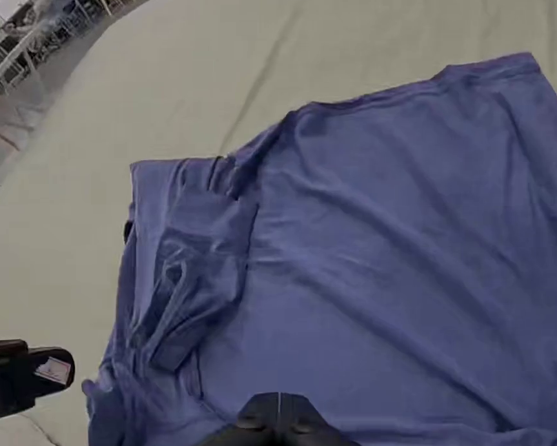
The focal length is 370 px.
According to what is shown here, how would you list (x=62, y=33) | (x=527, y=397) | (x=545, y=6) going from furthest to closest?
(x=62, y=33) → (x=545, y=6) → (x=527, y=397)

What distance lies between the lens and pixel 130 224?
1.429 ft

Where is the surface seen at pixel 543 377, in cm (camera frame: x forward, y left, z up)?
(18.1, -17.0, -9.6)

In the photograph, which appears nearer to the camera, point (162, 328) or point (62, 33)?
point (162, 328)

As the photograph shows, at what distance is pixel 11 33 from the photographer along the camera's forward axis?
5.17m

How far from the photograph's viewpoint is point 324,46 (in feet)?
1.61

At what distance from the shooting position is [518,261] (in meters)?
0.23

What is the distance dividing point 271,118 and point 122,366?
1.084ft

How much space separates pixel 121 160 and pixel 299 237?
1.331ft

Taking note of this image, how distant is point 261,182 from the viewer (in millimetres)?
389

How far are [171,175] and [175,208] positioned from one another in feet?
0.21

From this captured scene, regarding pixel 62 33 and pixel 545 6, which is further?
pixel 62 33

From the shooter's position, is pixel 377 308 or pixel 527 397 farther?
pixel 377 308

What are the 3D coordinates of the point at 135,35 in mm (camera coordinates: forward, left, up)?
(1055, 465, 622)

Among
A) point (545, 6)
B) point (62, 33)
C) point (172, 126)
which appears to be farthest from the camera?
point (62, 33)

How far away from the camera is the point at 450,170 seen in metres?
0.30

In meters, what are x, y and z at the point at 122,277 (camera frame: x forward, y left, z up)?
(0.380, 0.173, -0.059)

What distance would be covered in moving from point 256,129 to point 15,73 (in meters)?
8.81

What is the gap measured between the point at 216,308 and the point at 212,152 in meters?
0.23

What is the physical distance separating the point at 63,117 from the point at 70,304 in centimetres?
73.7

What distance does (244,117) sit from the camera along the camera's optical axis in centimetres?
47.6

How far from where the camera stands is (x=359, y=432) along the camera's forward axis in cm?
22.1

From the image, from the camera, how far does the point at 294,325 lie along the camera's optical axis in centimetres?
28.8
